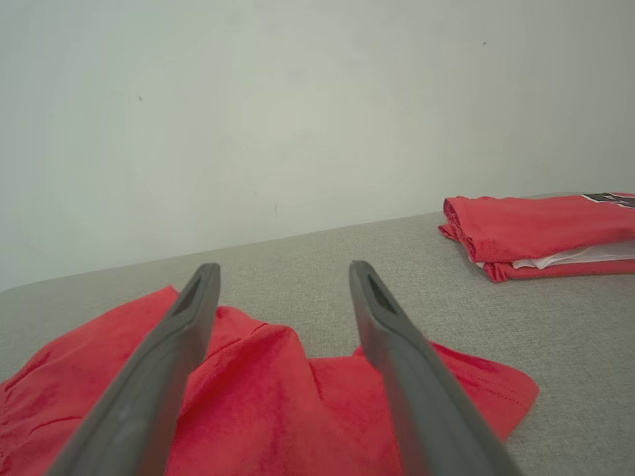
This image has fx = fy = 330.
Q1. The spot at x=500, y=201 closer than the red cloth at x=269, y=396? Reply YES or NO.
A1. NO

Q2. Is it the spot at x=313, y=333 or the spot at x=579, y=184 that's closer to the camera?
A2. the spot at x=313, y=333

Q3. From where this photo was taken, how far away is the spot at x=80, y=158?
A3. about 619 millimetres

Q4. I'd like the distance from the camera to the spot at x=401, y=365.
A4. about 71 millimetres

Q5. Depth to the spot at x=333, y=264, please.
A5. about 369 millimetres

